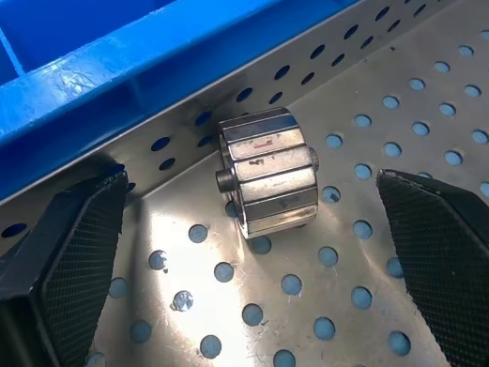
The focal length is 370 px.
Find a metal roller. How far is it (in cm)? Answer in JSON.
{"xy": [267, 176], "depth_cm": 10.3}
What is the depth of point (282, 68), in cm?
11.6
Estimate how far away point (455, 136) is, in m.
0.141
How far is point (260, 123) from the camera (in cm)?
10.9
